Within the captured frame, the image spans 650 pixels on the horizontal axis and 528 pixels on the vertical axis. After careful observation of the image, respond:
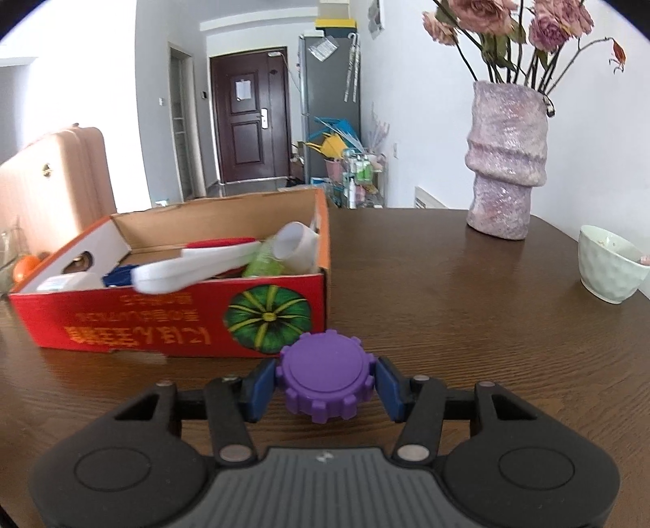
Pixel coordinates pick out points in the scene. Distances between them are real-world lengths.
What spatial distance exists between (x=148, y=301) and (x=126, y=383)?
7.5 centimetres

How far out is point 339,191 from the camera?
225.4 cm

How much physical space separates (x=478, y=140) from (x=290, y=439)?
44.5cm

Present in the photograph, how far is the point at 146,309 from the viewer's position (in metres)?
0.19

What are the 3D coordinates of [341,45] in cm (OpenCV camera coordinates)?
(14.7, -229.4, 209.5)

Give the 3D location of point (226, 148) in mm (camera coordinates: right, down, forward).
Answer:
(-1522, -2242, 4095)

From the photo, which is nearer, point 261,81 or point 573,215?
point 573,215

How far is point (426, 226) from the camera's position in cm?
44.9

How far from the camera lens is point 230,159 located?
420.0cm

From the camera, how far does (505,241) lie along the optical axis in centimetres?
40.6

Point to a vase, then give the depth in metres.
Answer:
(505, 163), 0.341 metres

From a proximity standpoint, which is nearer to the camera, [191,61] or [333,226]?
[333,226]

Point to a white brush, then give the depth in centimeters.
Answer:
(191, 270), 15.9 centimeters

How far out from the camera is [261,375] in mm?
111

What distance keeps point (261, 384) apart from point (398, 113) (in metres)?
1.77

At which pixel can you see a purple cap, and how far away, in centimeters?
[323, 375], 13.4 centimeters

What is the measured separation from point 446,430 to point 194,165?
411.1cm

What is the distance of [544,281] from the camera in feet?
0.99

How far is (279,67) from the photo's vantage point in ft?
11.39
